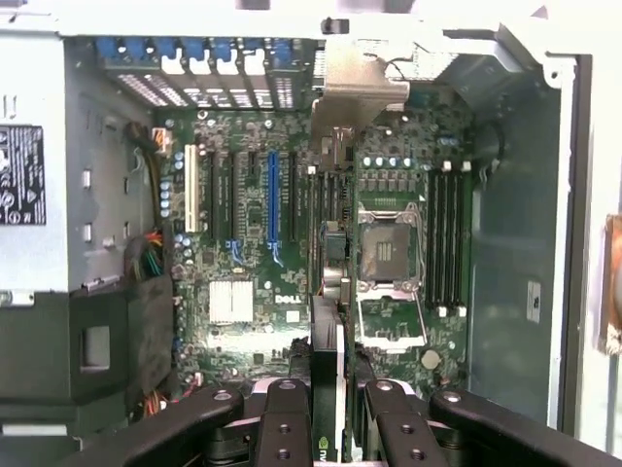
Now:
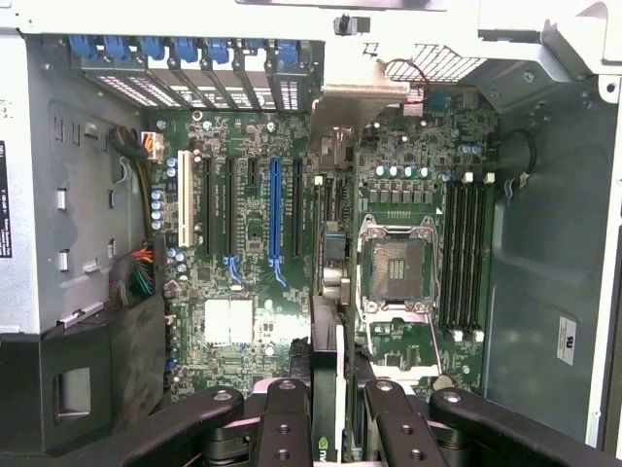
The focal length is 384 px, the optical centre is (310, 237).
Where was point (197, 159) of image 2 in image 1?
[202, 152]
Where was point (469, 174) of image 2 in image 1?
[448, 163]
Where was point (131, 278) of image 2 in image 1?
[143, 259]
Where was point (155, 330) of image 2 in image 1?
[164, 305]
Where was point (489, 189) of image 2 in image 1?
[466, 176]
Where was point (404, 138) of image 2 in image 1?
[388, 132]
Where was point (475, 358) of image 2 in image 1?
[460, 334]
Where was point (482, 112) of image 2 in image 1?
[458, 108]
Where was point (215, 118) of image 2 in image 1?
[218, 116]
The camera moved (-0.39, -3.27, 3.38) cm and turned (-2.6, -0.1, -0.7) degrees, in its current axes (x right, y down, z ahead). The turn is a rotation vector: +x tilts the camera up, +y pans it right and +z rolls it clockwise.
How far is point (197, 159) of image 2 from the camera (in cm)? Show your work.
Same point in image 1: (202, 152)
Lens distortion: small
With the camera's turn undone = (202, 152) rotated by (2.6, 0.1, 0.7) degrees = (203, 132)
Disparity in y = 132 - 159 = -27 px
Pixels from centre = 132 - 237 = -105 px
Depth = (focal length · move down - pixels from centre · move ahead) / disparity = (384 · (-3.27) - (-105) · 3.38) / (-27) = (-1255.68 - (-354.9)) / (-27) = -900.78 / (-27) = 33.4 cm
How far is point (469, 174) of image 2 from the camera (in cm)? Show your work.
Same point in image 1: (448, 163)
Lens distortion: small
With the camera's turn undone = (448, 163) rotated by (2.6, 0.1, 0.7) degrees = (451, 146)
Disparity in y = 146 - 174 = -28 px
Pixels from centre = 146 - 237 = -91 px
Depth = (focal length · move down - pixels from centre · move ahead) / disparity = (384 · (-3.27) - (-91) · 3.38) / (-28) = (-1255.68 - (-307.58)) / (-28) = -948.1 / (-28) = 33.9 cm
